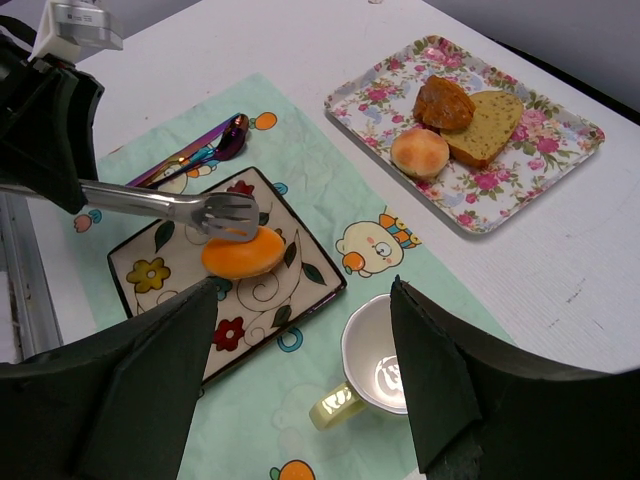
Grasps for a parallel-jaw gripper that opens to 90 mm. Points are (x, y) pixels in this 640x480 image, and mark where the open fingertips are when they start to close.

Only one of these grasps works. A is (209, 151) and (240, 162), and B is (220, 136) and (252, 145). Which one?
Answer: B

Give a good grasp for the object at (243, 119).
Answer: [[218, 131], [258, 146]]

